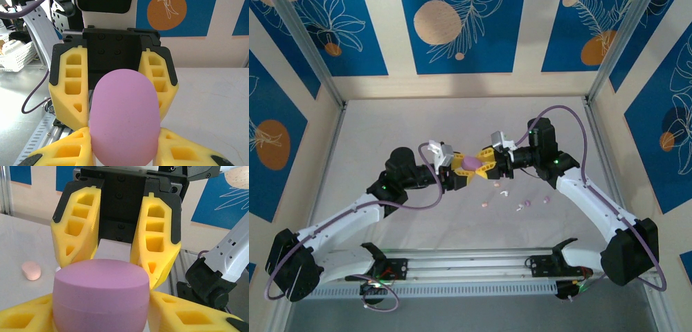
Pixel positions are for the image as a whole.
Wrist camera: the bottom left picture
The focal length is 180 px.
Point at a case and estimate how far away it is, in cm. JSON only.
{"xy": [100, 300], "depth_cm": 6.2}
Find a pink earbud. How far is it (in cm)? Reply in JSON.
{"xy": [31, 271], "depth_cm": 46.8}
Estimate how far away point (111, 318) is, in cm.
6.1
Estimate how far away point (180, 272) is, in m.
0.59
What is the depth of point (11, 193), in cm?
79.5
